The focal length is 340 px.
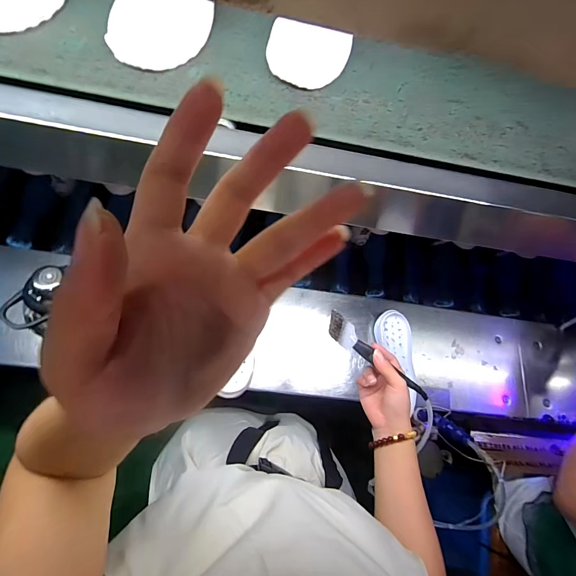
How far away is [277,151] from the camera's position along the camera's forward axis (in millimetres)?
132

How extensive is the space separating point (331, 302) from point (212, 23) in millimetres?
530

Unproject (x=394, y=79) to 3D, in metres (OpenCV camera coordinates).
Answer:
(0.142, -0.278, 0.448)

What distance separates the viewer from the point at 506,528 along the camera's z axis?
0.773 metres

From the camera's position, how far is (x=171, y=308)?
12.9 centimetres

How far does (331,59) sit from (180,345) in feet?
1.452

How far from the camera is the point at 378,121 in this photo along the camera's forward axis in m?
0.422

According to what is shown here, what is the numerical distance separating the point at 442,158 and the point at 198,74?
314 mm

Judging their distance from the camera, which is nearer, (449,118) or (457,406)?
(449,118)

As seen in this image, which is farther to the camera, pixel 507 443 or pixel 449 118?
pixel 507 443

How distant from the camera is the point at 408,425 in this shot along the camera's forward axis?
1.397 feet

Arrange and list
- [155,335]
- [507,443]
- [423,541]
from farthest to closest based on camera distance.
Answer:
[507,443] → [423,541] → [155,335]

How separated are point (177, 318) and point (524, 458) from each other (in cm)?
97.2

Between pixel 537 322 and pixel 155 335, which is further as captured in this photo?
pixel 537 322

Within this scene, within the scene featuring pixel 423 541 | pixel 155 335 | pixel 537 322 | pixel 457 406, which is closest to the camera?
pixel 155 335

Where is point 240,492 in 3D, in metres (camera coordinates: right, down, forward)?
(-0.040, 0.171, 0.282)

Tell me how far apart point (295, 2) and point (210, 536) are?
1.015ft

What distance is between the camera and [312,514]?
0.878ft

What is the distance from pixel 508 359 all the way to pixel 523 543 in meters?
0.394

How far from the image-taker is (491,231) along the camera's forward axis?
2.992 ft

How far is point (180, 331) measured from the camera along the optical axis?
0.445 feet

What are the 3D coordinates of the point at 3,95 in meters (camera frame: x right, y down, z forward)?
(-0.288, -0.195, 0.341)

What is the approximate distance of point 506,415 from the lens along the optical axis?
0.723m
